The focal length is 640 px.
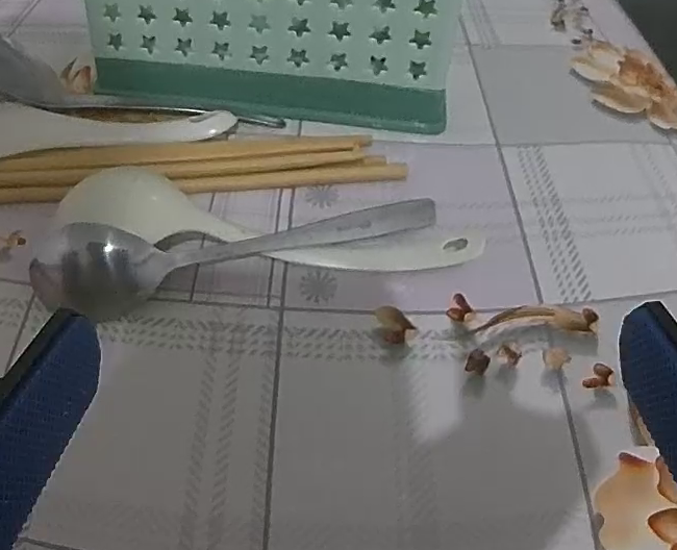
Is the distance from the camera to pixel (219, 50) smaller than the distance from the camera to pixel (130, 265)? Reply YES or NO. NO.
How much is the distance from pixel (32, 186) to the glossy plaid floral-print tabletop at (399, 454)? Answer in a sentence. The 3D distance between pixel (32, 186) and the glossy plaid floral-print tabletop at (399, 454) comes to 0.19 m.
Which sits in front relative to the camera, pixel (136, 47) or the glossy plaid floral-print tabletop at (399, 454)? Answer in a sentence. Of pixel (136, 47) and the glossy plaid floral-print tabletop at (399, 454), the shallower in depth is the glossy plaid floral-print tabletop at (399, 454).
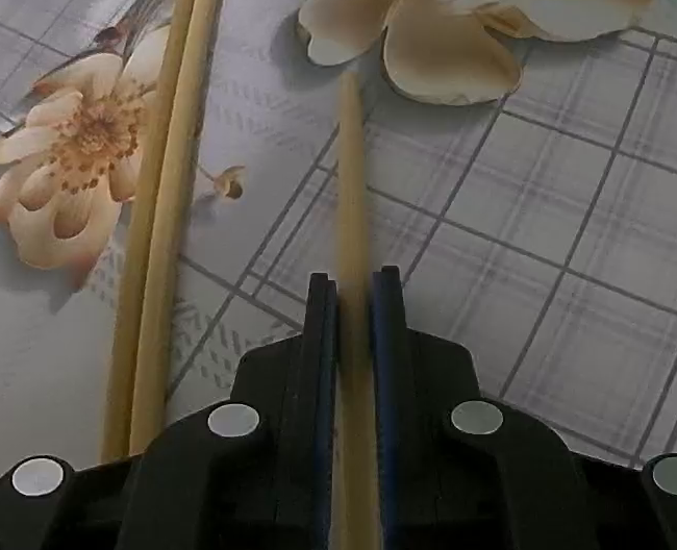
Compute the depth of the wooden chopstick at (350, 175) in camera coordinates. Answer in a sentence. The distance between the lens and the wooden chopstick at (350, 175) is 0.14 m.
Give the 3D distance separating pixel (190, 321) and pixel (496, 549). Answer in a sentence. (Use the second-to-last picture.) Measured in 3D, the distance from pixel (190, 321) to pixel (496, 549) is 0.13 m.
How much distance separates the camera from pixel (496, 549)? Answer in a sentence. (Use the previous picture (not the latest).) Pixel (496, 549) appears at a camera distance of 0.18 m.
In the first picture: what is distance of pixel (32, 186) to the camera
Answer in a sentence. Pixel (32, 186) has a depth from the camera of 0.26 m.
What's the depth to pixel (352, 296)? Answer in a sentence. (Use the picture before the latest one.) From where the picture was taken, pixel (352, 296) is about 0.24 m away.
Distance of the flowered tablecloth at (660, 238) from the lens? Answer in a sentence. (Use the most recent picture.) Measured from the camera, the flowered tablecloth at (660, 238) is 0.12 m away.
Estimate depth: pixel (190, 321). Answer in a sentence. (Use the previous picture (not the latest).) Pixel (190, 321) has a depth from the camera of 0.23 m.
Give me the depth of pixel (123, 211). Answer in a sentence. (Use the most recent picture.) Pixel (123, 211) lies at roughly 0.16 m from the camera.
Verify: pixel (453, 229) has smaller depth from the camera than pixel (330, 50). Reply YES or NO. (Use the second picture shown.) YES.
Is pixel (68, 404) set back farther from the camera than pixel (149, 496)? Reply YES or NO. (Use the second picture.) YES.
